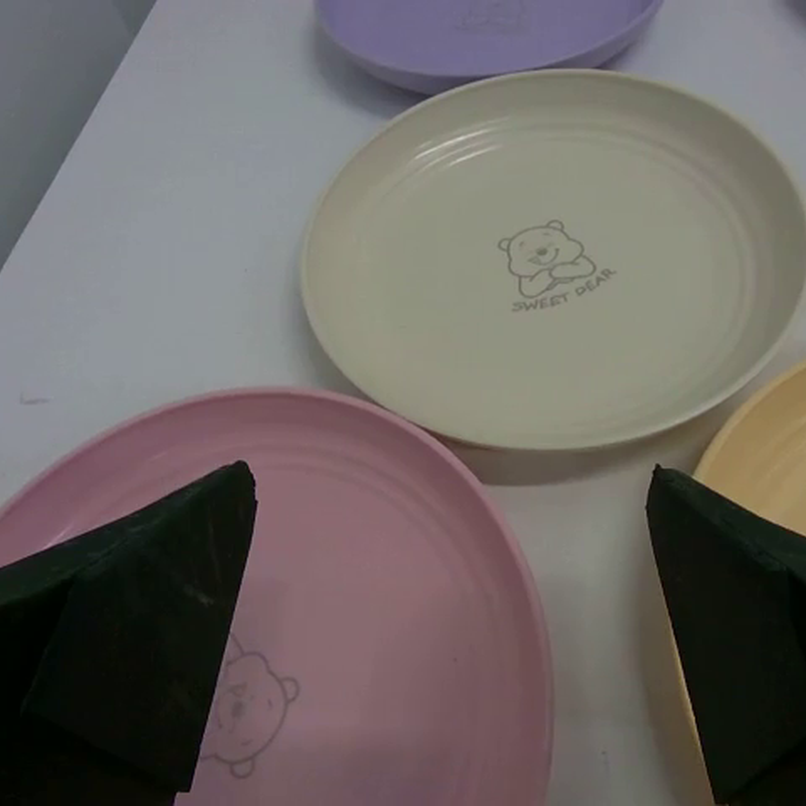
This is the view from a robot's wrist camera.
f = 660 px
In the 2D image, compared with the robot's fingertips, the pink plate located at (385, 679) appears lower.
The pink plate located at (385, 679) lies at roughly 19.7 cm from the camera.
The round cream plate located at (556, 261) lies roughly 15.5 cm from the fingertips.
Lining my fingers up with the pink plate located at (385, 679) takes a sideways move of 2.3 cm left.
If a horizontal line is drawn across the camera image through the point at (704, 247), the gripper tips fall below it.
